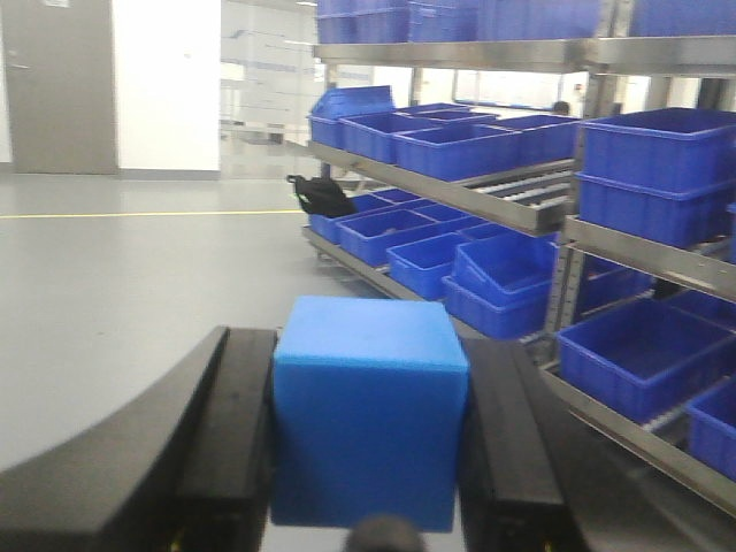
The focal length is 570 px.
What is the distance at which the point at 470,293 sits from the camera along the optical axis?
214.2cm

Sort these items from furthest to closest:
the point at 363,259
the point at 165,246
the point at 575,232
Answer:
the point at 165,246
the point at 363,259
the point at 575,232

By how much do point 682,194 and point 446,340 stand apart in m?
1.412

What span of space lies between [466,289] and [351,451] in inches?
83.99

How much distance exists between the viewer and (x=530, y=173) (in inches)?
93.39

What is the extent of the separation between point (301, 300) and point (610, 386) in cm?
181.9

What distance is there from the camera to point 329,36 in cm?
267.9

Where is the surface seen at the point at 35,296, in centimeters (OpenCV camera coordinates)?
(-147.6, 21.8, 265.4)

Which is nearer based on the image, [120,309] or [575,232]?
[575,232]

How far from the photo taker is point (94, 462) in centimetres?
7.0

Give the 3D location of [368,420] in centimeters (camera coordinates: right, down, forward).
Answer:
(0.2, 2.9, 9.8)

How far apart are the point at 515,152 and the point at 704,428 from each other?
1.272 meters

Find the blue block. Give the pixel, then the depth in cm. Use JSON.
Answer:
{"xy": [368, 431], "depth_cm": 9.9}

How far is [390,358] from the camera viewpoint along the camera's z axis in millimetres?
96

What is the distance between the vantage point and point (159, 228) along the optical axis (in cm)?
385.5

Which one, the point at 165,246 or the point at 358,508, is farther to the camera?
the point at 165,246

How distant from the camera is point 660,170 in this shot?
1353 millimetres

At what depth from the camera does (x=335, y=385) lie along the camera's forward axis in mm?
96
